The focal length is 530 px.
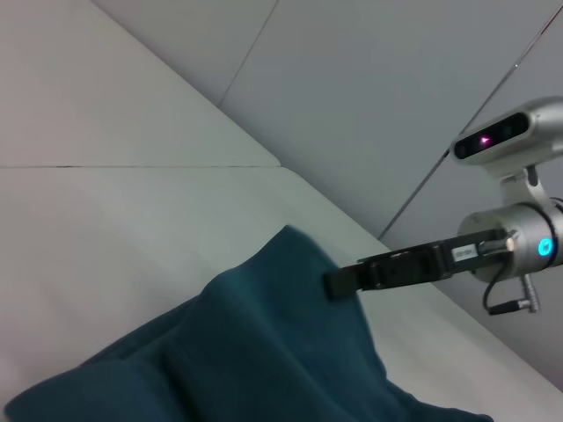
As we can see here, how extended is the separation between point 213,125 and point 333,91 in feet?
0.68

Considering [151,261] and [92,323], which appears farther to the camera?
[151,261]

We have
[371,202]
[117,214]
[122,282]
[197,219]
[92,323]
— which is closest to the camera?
[92,323]

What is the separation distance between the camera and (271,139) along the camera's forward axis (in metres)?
0.95

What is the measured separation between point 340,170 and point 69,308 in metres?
0.61

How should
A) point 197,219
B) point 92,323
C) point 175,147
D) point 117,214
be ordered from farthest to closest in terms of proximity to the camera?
point 175,147
point 197,219
point 117,214
point 92,323

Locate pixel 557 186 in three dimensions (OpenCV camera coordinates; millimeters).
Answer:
(391, -39, 752)

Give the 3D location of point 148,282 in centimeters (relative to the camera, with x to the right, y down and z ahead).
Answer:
(-10.1, 5.4, 42.5)

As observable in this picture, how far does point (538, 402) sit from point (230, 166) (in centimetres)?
49.7

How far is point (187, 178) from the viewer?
25.05 inches

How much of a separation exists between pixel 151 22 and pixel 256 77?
258mm

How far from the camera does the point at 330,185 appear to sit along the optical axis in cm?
91.3

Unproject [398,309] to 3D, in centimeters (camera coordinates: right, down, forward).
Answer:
(15.1, 11.7, 66.3)

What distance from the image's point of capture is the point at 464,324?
2.440 feet

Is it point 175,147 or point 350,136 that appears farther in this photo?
point 350,136

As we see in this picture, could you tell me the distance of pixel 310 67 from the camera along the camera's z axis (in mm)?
904

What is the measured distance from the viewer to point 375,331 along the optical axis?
57.5 centimetres

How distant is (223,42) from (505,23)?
0.47m

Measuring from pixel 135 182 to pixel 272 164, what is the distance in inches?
13.84

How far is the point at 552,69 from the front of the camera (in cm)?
74.0

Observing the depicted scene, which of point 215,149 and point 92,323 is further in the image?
point 215,149

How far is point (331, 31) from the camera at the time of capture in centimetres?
87.9

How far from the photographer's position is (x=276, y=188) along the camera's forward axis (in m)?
0.79
